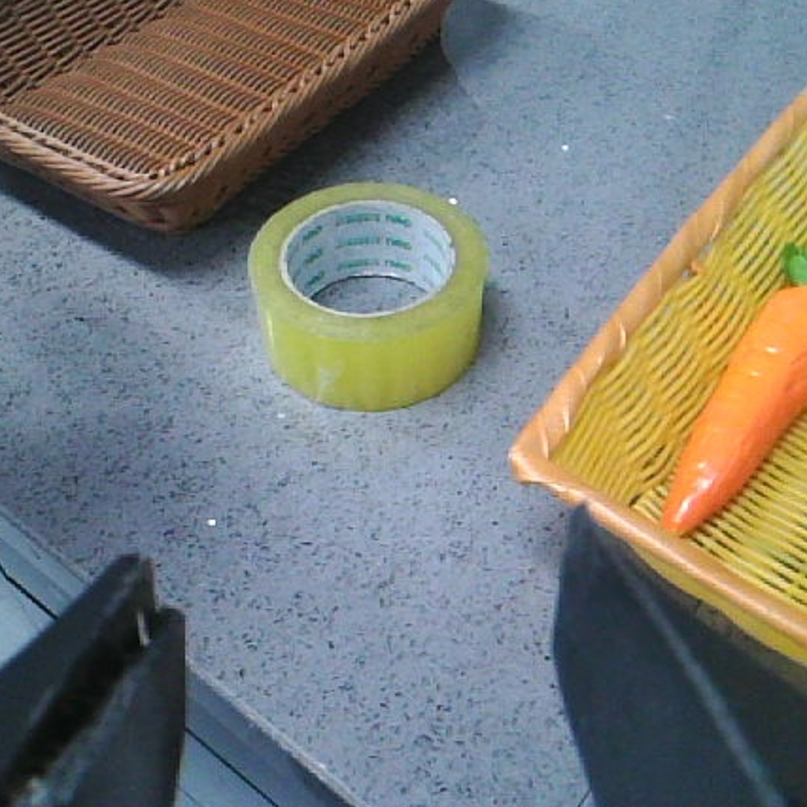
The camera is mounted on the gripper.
Project the fingertip-to-tape @ column 356, row 361 vector onto the approach axis: how long is it?
11.1 inches

Project the fingertip-to-toy carrot @ column 785, row 361 vector onto the approach axis: how long is it?
10.5 inches

Give me the side offset to the toy carrot @ column 785, row 361, measured from the fingertips.
Right by 7.0 inches

